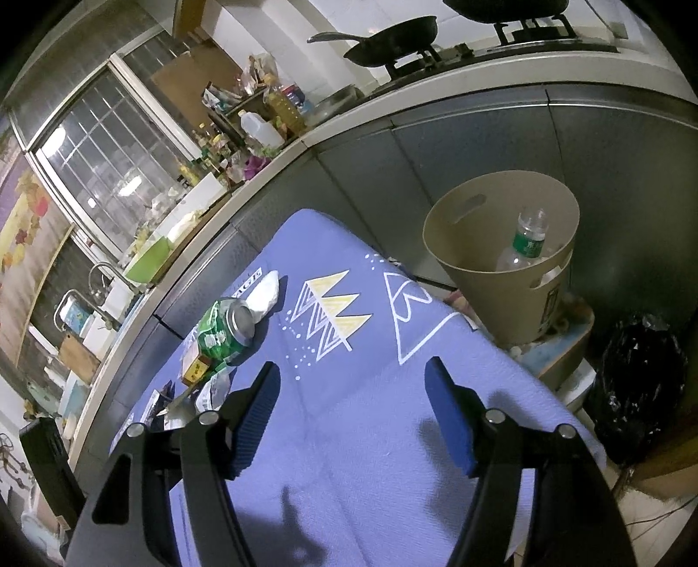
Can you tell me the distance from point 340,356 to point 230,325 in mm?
158

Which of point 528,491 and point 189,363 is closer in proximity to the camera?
point 528,491

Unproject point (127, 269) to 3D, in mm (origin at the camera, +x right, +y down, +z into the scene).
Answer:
(-1053, -140, 922)

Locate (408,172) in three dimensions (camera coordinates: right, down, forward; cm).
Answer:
(14.4, -32.4, 61.8)

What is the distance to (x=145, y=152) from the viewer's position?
0.943 m

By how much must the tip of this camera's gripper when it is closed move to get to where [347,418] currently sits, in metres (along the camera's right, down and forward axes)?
(-0.005, 0.060, 0.074)

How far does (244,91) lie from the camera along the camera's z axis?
34.86 inches

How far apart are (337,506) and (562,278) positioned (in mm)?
331

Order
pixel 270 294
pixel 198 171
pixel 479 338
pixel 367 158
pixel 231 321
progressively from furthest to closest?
pixel 198 171
pixel 367 158
pixel 270 294
pixel 231 321
pixel 479 338

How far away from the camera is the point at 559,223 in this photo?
26.5 cm

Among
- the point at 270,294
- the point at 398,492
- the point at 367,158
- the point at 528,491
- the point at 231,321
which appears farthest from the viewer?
the point at 367,158

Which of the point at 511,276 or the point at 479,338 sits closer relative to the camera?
the point at 479,338

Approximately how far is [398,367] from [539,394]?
10.9cm

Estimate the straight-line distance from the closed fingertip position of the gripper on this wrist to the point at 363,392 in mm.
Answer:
90

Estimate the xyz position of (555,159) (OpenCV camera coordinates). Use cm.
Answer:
(34.2, -23.5, 30.7)

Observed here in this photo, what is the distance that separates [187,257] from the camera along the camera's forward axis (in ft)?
2.242

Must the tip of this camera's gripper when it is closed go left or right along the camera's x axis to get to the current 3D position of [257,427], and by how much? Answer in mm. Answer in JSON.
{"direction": "left", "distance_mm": 36}

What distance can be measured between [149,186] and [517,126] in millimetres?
1515

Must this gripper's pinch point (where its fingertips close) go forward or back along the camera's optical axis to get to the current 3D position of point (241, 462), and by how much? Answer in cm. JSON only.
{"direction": "back", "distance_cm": 6.0}

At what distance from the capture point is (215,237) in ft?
2.378

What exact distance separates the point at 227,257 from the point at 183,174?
69.4 cm

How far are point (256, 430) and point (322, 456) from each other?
0.133m

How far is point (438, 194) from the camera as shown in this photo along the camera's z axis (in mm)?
609

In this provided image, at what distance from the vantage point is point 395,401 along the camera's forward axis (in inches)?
7.42

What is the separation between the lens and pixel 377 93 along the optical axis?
1.703 feet

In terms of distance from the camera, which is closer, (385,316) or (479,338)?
(479,338)

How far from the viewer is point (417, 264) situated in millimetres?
990
